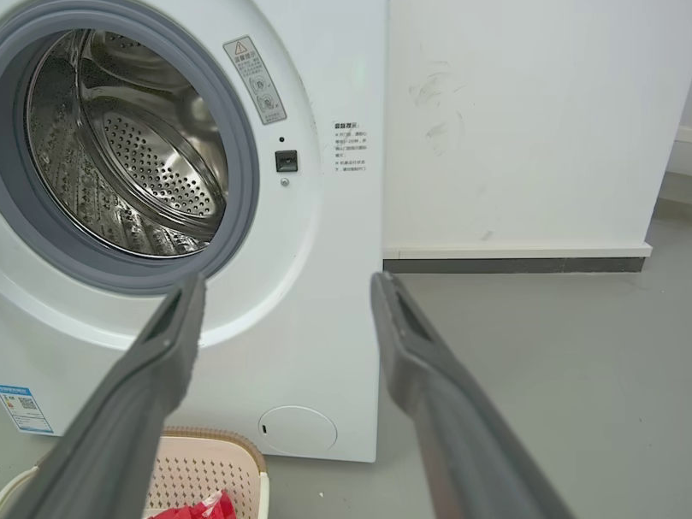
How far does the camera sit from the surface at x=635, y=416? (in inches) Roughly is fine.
30 in
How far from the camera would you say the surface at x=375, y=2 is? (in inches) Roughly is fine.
14 in
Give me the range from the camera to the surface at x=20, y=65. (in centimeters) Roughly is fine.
42 cm
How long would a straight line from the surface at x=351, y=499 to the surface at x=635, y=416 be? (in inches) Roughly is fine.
20 in
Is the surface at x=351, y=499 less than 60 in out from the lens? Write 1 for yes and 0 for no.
1
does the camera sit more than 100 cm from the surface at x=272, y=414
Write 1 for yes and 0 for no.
0
